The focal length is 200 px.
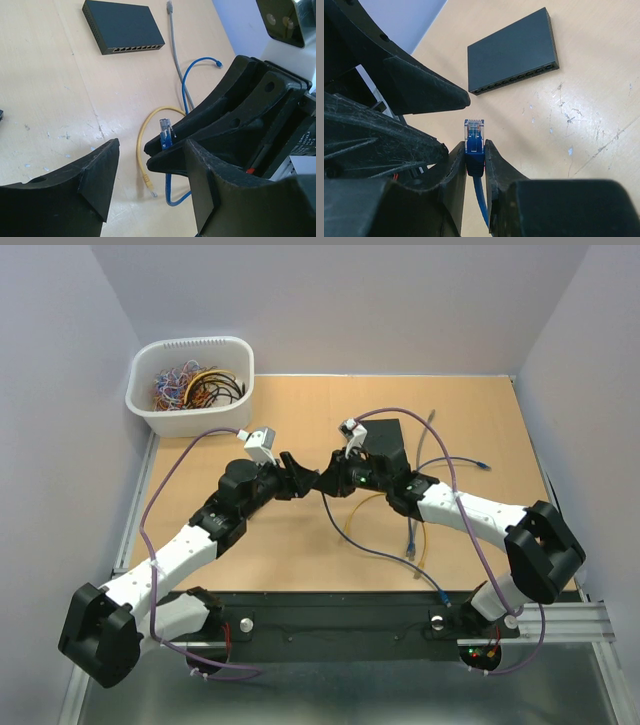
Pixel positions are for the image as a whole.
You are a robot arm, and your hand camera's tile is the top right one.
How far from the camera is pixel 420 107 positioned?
164 millimetres

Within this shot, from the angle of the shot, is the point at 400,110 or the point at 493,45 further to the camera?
the point at 493,45

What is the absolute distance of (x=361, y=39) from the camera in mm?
137

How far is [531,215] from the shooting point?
3.0cm

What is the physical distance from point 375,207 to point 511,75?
300 mm

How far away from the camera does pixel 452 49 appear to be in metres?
0.45

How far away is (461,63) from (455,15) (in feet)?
0.48

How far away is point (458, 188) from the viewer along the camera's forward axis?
3.62 inches

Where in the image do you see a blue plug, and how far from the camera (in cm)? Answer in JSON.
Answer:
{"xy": [475, 134], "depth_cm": 11.7}

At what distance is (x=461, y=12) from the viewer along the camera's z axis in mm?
464

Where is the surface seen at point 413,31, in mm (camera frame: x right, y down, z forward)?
(-205, -260, 572)

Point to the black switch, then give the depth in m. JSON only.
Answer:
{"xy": [514, 52], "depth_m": 0.319}

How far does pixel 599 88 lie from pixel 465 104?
0.648ft

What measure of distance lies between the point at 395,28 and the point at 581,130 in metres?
0.54

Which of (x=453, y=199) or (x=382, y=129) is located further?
(x=382, y=129)

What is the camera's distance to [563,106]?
27.7 centimetres

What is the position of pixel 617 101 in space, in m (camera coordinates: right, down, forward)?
(0.167, -0.024, 0.240)

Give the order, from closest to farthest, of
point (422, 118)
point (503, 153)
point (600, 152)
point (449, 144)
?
point (600, 152) → point (503, 153) → point (449, 144) → point (422, 118)

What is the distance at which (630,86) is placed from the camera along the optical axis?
23.5 cm
